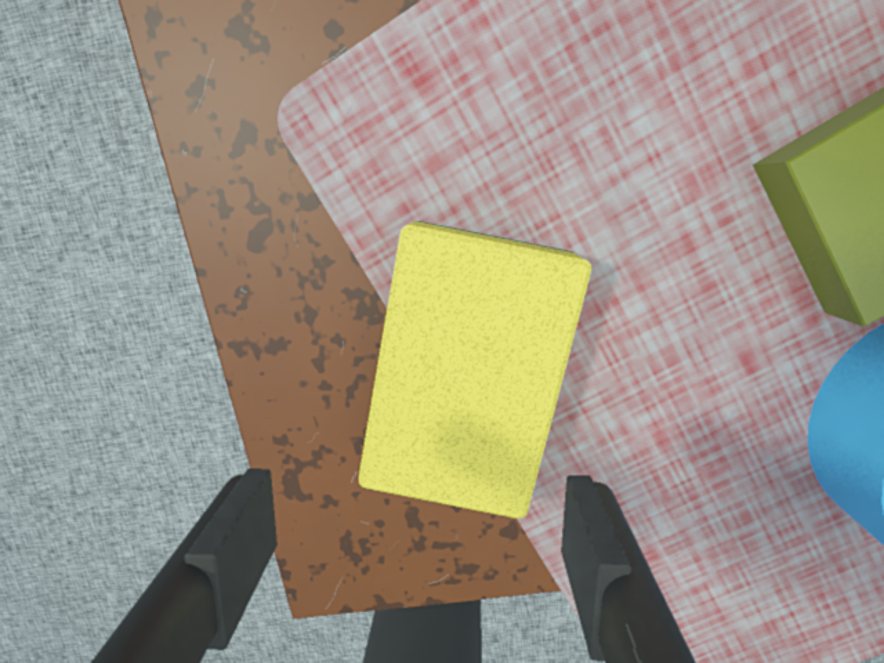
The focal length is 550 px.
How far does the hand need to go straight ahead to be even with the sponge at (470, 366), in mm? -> 85
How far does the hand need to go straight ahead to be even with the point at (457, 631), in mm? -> 205
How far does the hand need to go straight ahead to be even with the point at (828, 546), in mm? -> 110
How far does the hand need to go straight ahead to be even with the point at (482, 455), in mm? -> 84
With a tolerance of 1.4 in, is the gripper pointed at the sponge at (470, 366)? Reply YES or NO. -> YES
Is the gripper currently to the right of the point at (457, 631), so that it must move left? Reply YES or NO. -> NO
